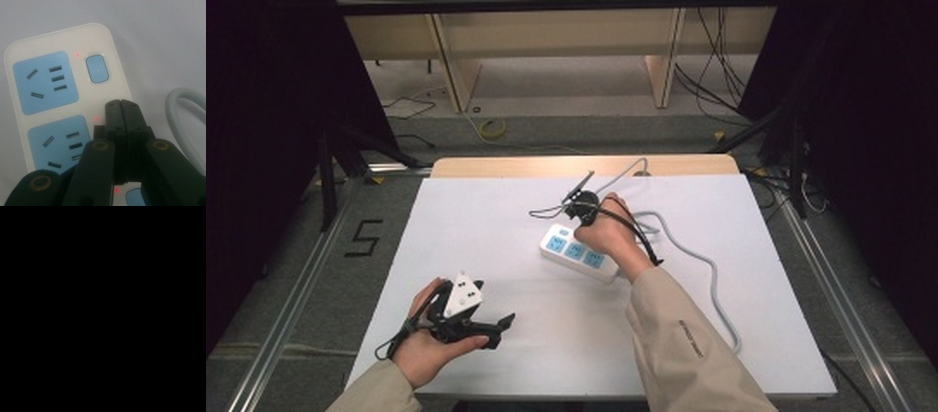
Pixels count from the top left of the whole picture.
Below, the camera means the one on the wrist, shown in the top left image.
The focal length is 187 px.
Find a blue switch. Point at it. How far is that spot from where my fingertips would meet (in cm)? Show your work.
Where the fingertips would meet: pixel (118, 113), depth ≈ 11.2 cm
Blue switch: pixel (97, 70), depth ≈ 11.7 cm
Ahead = object depth - fingertip depth = 11.7 - 11.2 = 0.5 cm
Right of the fingertips ≈ -1.3 cm
Down from the fingertips ≈ -2.7 cm
Total distance = sqrt(ahead^2 + right^2 + down^2) = sqrt(0.5^2 + (-1.3)^2 + (-2.7)^2) = 3.0 cm
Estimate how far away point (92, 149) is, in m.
0.07
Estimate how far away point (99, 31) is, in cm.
12.1
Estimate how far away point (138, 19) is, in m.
0.15
